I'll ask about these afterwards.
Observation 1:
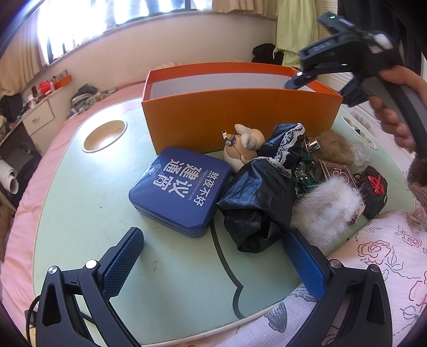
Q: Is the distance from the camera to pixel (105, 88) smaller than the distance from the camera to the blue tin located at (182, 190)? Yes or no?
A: no
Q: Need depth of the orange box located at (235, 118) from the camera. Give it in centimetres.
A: approx. 13.9 cm
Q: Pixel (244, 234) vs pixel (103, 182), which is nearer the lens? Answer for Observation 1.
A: pixel (244, 234)
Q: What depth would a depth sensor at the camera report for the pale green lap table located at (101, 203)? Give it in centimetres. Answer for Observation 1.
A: approx. 12.2 cm
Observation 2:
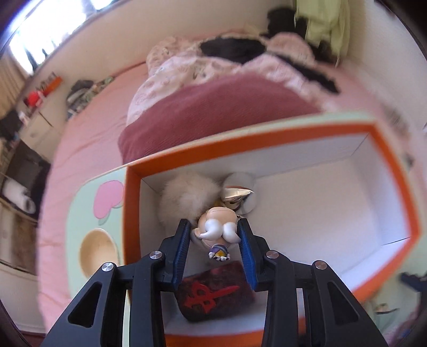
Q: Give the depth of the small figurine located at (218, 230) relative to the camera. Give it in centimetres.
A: approx. 9.9 cm
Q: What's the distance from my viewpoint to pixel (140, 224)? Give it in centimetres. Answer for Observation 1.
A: approx. 10.9 cm
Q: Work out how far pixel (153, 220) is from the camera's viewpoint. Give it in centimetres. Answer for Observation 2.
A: approx. 11.8 cm
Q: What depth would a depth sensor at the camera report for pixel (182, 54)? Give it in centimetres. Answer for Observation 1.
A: approx. 99.4 cm
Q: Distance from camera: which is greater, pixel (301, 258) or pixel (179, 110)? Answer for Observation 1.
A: pixel (179, 110)
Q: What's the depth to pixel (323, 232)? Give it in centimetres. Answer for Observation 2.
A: approx. 11.8 cm
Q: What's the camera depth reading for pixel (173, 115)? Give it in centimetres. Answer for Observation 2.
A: approx. 22.3 cm
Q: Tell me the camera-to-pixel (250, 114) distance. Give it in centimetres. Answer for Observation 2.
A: approx. 21.3 cm
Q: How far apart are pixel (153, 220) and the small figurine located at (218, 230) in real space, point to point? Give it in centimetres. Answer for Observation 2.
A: approx. 5.2 cm
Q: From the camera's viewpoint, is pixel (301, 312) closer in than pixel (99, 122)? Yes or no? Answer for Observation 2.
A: yes
